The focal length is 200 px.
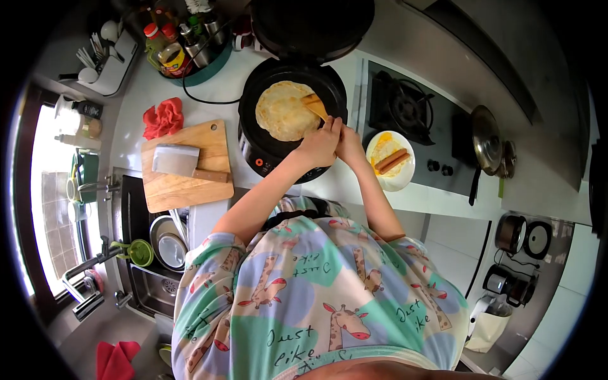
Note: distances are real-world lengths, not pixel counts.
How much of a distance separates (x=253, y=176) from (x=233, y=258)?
0.345m

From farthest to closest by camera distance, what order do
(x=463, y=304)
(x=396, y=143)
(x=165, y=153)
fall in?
(x=396, y=143)
(x=165, y=153)
(x=463, y=304)

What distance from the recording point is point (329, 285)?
0.219m

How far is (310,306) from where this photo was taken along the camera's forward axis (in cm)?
19.1

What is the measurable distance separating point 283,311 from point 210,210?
0.498 meters

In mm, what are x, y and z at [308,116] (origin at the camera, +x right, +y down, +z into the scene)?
(0, -212, 544)

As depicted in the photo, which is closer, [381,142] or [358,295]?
[358,295]

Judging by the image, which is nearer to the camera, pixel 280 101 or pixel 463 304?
pixel 463 304

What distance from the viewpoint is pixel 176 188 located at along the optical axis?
0.524m

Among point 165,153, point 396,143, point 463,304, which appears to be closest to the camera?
point 463,304

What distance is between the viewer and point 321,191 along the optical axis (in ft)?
2.040

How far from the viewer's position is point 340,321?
0.171m

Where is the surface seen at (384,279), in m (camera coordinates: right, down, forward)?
(0.101, 0.120, 0.228)

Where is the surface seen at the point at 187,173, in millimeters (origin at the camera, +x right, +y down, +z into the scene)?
(-381, -50, 526)

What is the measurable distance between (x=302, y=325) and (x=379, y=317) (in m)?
0.084

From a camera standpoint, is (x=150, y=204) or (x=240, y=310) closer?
(x=240, y=310)

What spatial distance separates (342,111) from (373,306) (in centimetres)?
51.5

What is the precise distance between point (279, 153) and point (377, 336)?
1.603 feet

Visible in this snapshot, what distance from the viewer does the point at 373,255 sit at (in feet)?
0.878

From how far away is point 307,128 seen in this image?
545 mm

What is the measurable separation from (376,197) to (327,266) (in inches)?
8.97

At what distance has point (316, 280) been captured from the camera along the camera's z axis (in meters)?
0.226

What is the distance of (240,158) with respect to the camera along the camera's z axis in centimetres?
57.6
